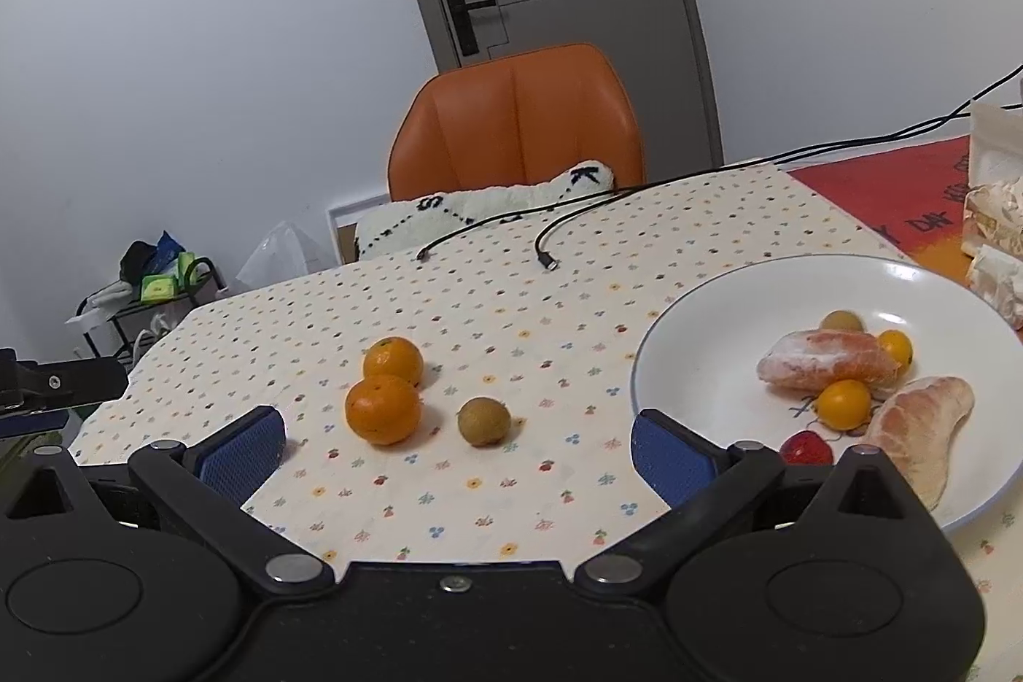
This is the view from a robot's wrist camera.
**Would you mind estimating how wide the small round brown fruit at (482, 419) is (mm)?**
28 millimetres

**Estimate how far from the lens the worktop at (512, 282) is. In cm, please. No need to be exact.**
46 centimetres

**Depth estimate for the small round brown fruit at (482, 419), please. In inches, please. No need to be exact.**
11 inches

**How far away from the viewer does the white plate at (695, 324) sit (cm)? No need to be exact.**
28 centimetres

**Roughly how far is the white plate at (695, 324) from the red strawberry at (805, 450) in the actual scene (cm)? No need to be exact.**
11 centimetres

